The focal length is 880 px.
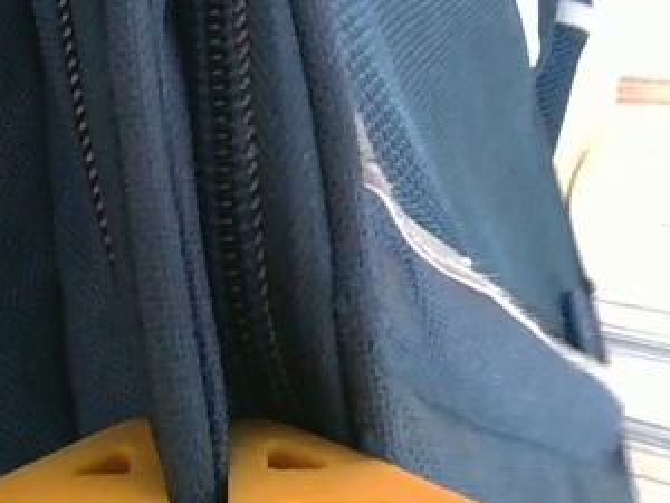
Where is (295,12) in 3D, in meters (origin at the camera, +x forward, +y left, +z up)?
(0.080, 0.004, 0.022)

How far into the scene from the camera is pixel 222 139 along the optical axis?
8.1 centimetres

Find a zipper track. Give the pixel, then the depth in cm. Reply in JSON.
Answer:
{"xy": [231, 121], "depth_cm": 8.0}

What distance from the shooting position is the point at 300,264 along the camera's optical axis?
84 mm

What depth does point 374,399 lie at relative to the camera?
88 millimetres

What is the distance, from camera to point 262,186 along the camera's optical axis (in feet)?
0.270

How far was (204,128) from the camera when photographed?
8.1 centimetres

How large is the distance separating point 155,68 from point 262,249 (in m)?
0.021

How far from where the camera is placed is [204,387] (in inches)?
3.12

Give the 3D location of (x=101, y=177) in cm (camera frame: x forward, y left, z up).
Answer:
(7.9, 2.2, 0.7)

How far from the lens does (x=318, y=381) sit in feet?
0.288

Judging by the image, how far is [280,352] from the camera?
0.288 feet

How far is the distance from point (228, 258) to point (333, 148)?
0.014 metres
